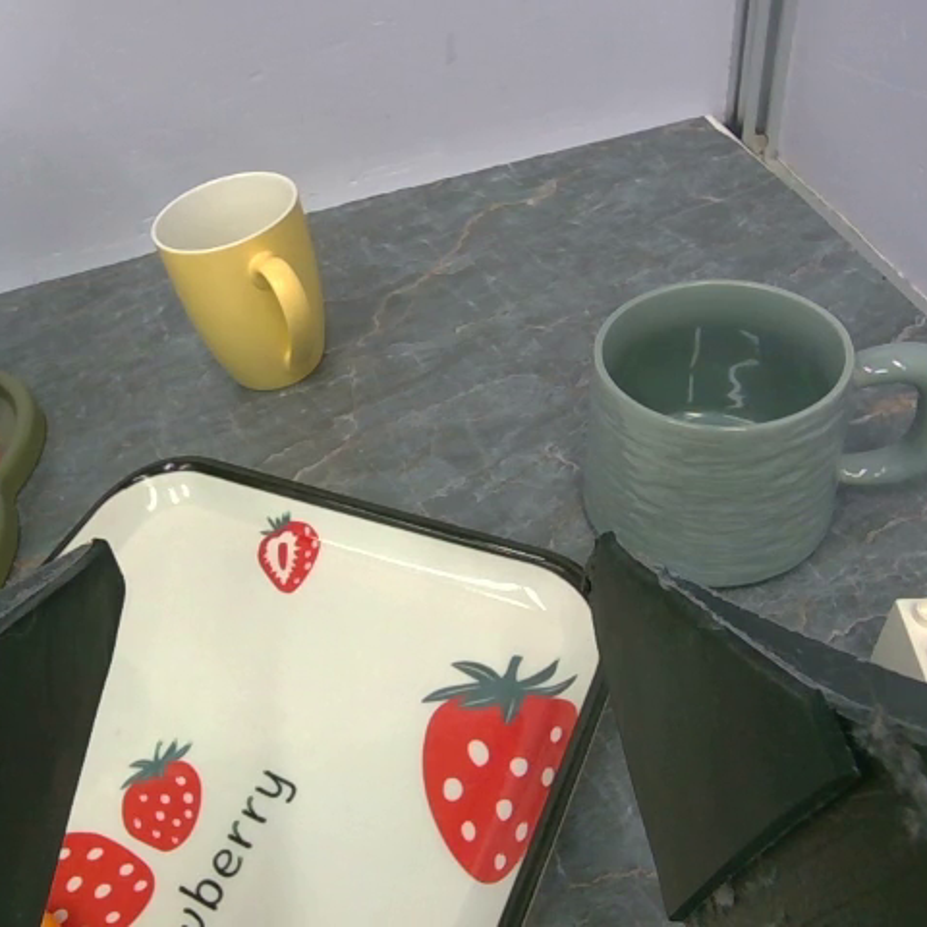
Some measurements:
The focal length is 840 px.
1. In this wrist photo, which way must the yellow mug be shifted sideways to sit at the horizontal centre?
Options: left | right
right
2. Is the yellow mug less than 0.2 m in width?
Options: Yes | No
Yes
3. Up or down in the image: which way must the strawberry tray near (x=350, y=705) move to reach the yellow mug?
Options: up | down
up
